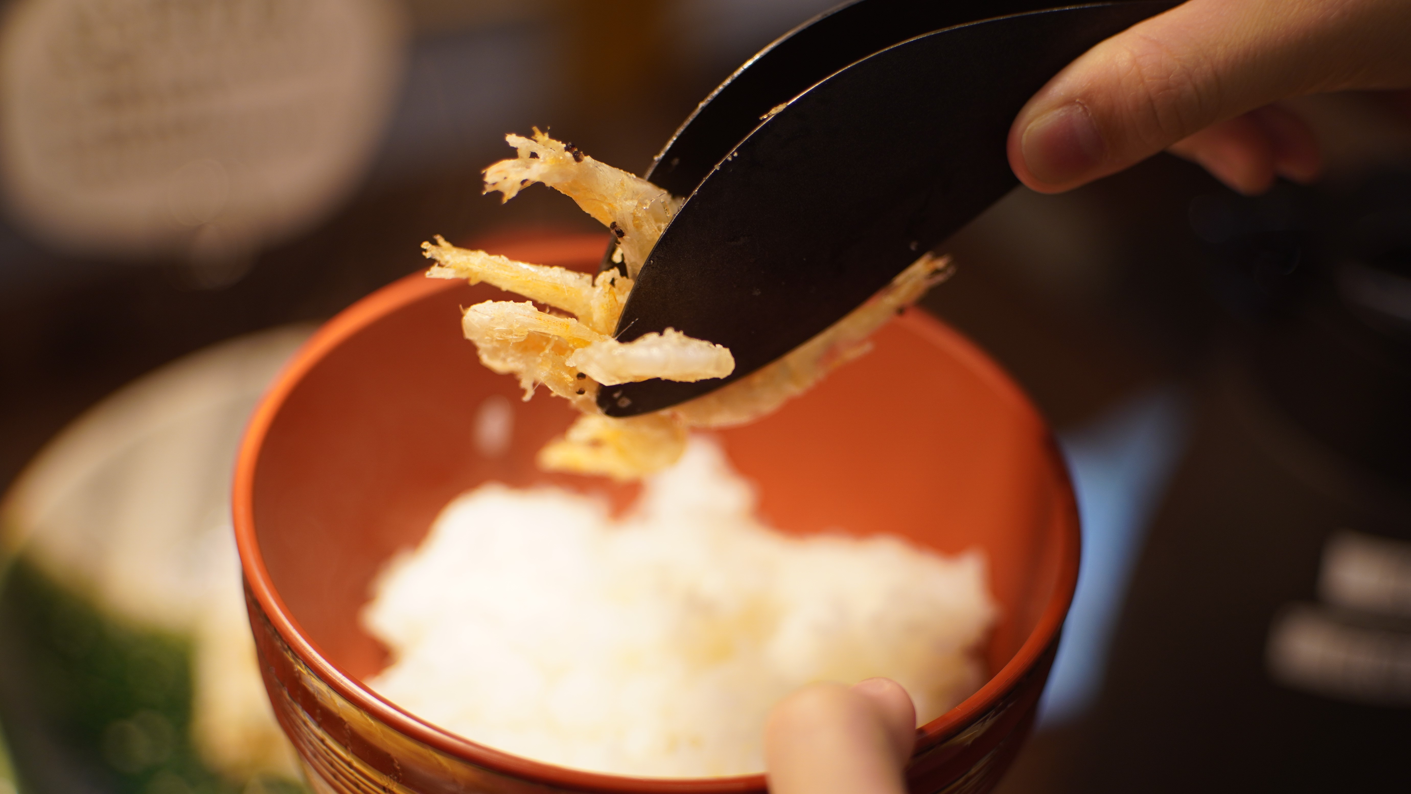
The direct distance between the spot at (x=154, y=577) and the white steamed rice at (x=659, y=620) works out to 8.8 centimetres.
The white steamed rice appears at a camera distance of 16.5 centimetres.
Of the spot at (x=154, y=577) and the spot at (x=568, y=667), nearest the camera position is the spot at (x=568, y=667).
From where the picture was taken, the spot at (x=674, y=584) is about 17.0 centimetres away.
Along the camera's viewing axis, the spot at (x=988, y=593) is 16.3 centimetres out.
